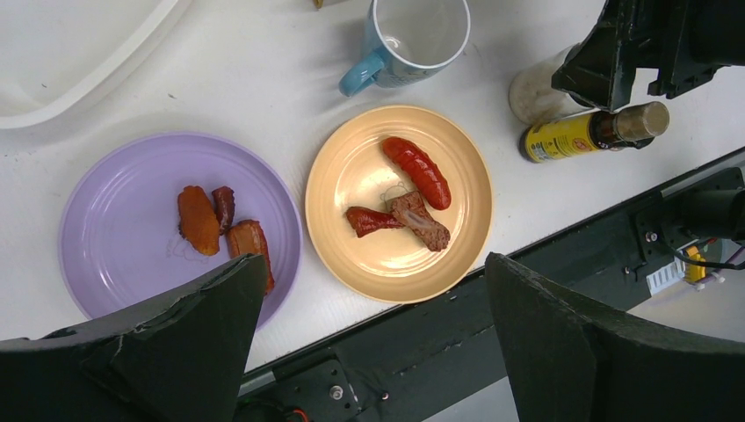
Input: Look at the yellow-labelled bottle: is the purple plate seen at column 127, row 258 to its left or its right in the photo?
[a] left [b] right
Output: a
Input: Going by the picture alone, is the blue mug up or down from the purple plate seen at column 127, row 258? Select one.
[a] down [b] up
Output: b
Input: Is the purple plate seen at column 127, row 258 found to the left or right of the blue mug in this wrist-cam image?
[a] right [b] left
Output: b
